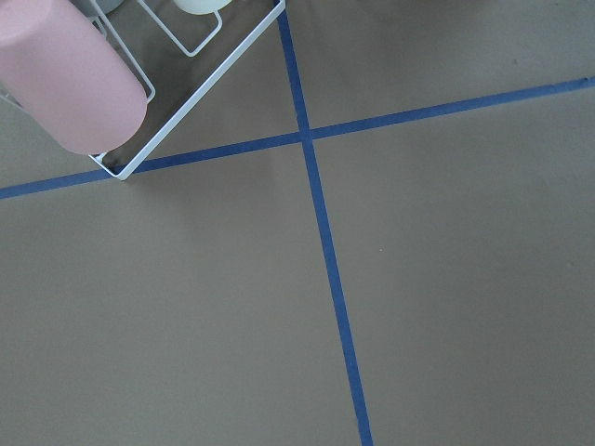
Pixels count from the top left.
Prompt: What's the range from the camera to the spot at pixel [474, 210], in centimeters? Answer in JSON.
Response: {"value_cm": 39.0}

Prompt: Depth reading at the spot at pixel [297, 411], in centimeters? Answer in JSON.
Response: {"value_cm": 37.3}

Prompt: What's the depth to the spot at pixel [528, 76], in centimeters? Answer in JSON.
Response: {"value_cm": 40.2}

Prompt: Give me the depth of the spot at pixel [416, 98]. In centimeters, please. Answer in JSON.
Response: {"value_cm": 40.1}

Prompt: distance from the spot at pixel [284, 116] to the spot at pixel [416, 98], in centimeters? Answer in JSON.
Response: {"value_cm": 12.3}

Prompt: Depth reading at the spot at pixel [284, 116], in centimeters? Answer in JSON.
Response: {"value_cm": 40.1}

